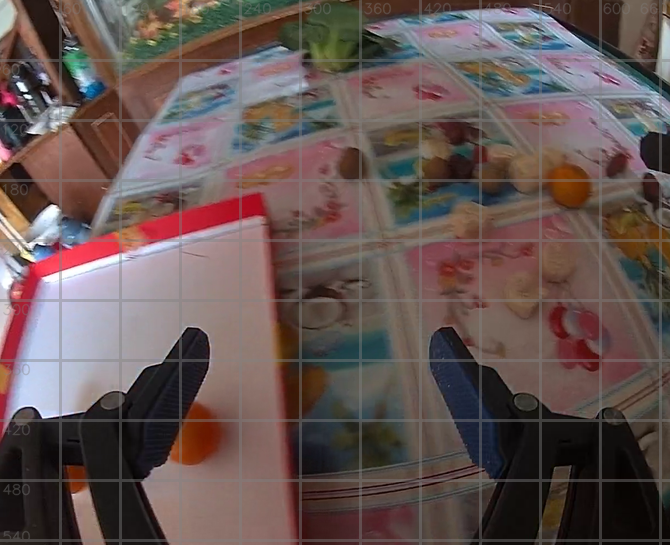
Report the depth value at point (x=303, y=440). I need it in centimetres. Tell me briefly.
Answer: Looks like 15.6 cm.
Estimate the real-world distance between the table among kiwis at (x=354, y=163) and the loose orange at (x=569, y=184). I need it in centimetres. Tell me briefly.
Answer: Around 16.2 cm, point to point.
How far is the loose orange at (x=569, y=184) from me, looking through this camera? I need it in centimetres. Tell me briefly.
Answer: Approximately 18.7 cm.
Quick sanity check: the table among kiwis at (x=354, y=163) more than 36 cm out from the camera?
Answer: nope
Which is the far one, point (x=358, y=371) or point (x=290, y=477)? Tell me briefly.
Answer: Probably point (x=358, y=371).
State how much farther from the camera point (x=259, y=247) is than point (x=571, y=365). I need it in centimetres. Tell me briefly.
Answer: Point (x=259, y=247) sits 9.1 cm further back.
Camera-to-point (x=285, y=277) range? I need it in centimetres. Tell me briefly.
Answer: It's 22.1 cm away.
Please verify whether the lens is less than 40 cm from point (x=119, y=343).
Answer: yep
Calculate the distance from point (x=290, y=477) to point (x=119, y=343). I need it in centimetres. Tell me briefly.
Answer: About 15.6 cm.
